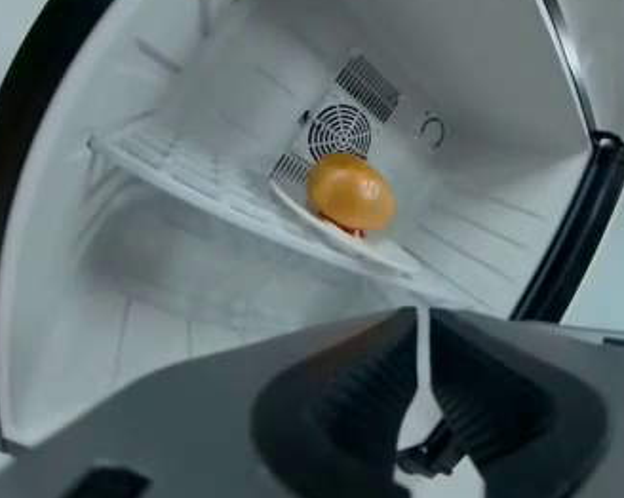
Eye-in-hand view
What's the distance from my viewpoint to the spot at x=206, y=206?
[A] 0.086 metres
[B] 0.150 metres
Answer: B
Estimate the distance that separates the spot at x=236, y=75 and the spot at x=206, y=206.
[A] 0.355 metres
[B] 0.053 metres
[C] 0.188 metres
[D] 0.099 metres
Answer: C
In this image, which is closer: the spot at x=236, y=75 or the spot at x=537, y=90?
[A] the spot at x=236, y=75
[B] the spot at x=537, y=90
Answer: B
